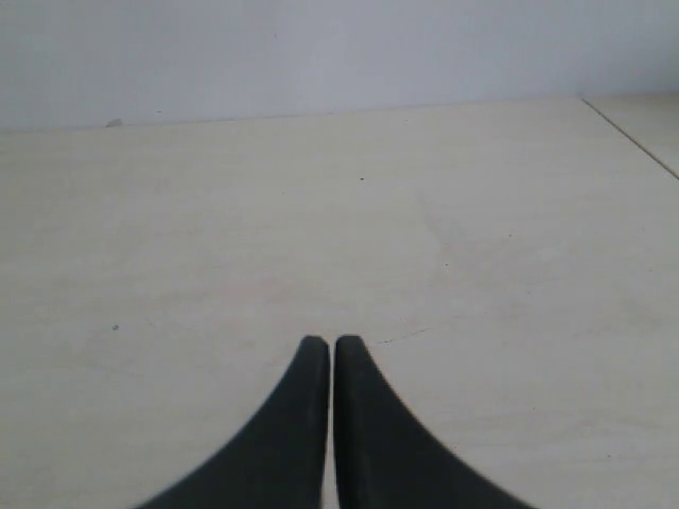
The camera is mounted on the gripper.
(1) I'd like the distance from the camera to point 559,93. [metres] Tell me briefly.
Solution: About 0.633 m from the camera.
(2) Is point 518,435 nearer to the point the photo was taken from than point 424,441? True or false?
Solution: false
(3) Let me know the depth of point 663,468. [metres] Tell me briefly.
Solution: Roughly 0.246 m from the viewpoint.
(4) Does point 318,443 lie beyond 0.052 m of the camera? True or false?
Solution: true
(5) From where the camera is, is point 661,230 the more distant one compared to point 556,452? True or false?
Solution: true
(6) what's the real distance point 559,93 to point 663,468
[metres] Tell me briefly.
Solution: My estimate is 0.489 m.
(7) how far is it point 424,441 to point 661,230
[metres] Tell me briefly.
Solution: It's about 0.399 m.
